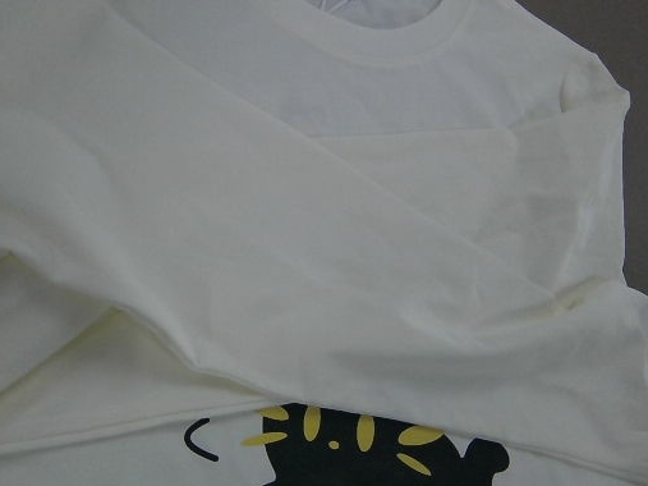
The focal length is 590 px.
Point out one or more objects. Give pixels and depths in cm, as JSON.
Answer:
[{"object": "crossed sleeves", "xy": [266, 206], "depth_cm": 31.3}]

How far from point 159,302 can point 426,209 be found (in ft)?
0.56

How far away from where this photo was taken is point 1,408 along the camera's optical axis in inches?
9.23

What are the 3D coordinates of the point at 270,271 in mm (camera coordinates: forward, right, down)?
(305, -28, 15)

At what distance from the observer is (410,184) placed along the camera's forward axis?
0.36 m

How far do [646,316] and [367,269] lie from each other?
8.53 inches

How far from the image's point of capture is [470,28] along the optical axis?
426 millimetres

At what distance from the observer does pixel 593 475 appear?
365mm

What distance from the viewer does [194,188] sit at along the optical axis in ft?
0.98

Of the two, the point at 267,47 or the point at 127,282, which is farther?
the point at 267,47

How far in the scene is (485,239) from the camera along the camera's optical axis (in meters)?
0.38

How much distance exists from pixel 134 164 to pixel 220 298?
7.8 cm

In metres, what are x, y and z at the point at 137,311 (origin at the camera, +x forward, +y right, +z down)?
(0.268, -0.086, 0.031)

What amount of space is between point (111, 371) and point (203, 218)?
0.09 metres

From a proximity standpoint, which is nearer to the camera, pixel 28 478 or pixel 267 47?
pixel 28 478

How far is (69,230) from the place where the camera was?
26.4cm

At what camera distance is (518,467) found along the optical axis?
342mm
